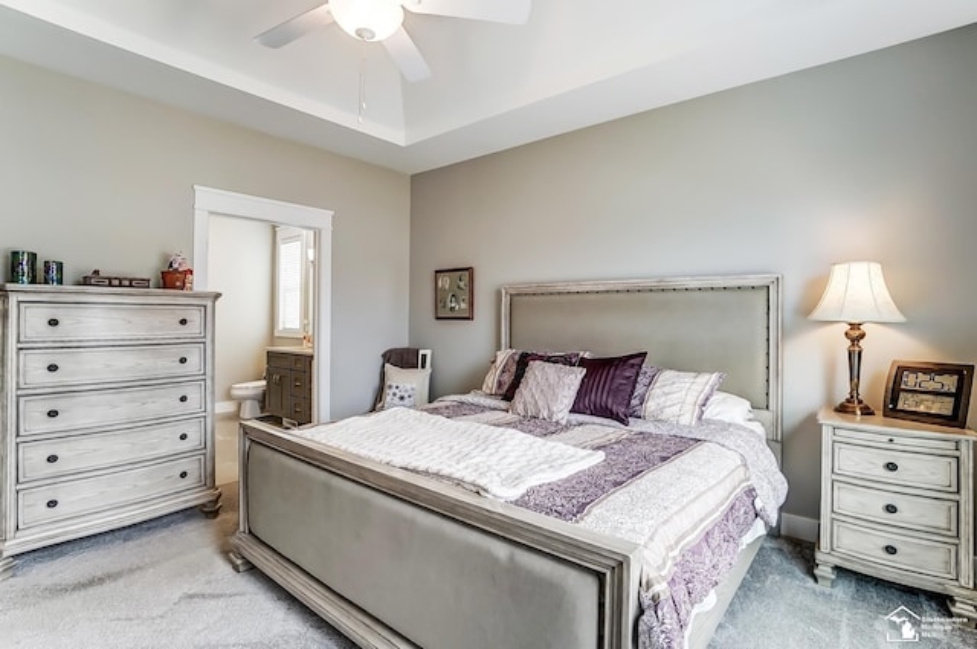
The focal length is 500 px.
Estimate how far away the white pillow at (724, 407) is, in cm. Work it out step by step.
Endpoints: (703, 410), (753, 416)
Real span ≈ 28.1 cm
Span in the image = √((753 − 703)² + (416 − 410)²) = 50 px
Distance from the camera = focal length × real span ÷ span in the image = 500 × 28.1 ÷ 50 = 281.0 cm
